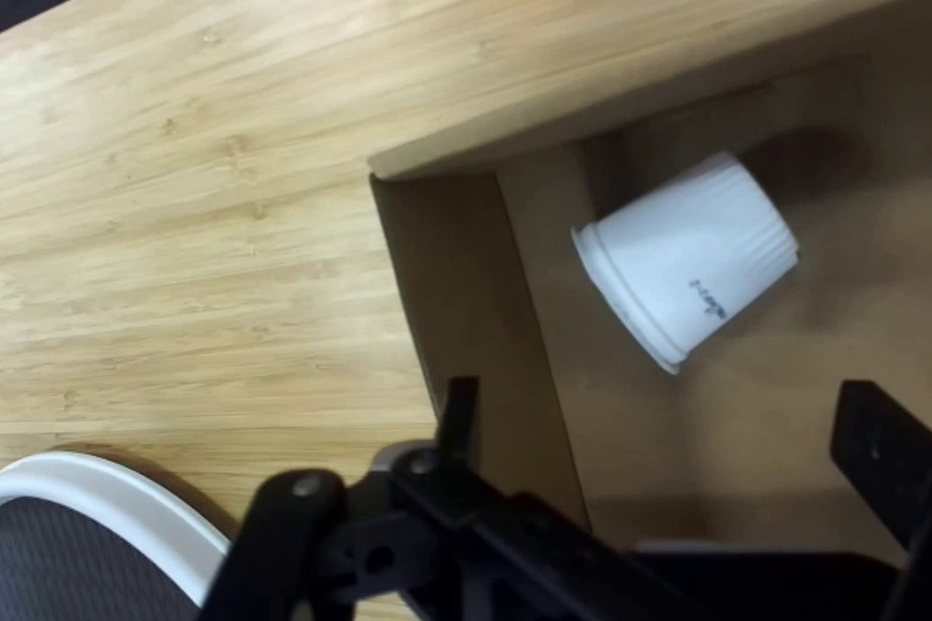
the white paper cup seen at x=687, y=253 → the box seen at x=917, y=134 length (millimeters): 72
